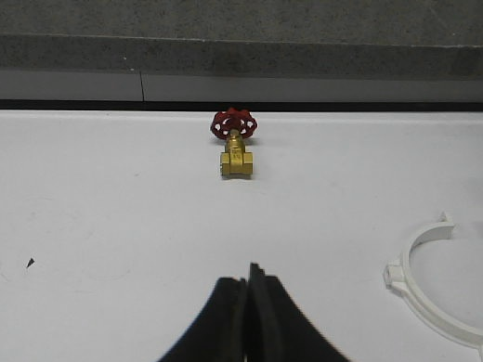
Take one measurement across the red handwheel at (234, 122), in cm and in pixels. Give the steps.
Real span ≈ 5.1 cm
Edges: (211, 125), (255, 121)
Span in pixels = √((255 - 211)² + (125 - 121)²) = 44 px
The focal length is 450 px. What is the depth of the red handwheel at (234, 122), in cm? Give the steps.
Depth = focal length · real span / span in pixels = 450 · 5.1 / 44 = 52.2 cm
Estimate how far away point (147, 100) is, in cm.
57.5
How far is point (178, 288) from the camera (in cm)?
39.4
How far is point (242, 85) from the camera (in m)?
0.564
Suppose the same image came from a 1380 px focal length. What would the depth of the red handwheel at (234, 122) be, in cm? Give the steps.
Depth = focal length · real span / span in pixels = 1380 · 5.1 / 44 = 160.0 cm
